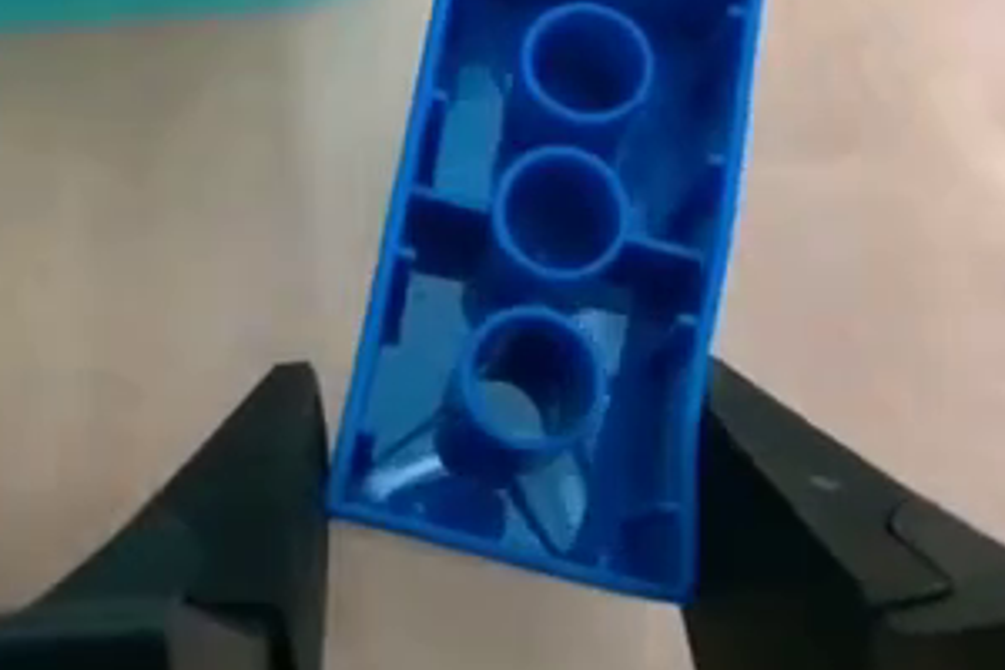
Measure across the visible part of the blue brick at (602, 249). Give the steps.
True size: about 2.9 cm
Edge pixels: (394, 208), (723, 273)
Size in pixels = sqrt((723 - 394)^2 + (273 - 208)^2) = 335 px
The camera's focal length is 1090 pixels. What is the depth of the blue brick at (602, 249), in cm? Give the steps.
Depth = focal length * true size / size in pixels = 1090 * 2.9 / 335 = 9.4 cm
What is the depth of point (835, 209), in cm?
14.8
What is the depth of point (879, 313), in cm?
14.4
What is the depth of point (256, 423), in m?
0.090
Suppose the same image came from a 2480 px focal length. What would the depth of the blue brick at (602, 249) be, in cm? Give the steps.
Depth = focal length * true size / size in pixels = 2480 * 2.9 / 335 = 21.5 cm
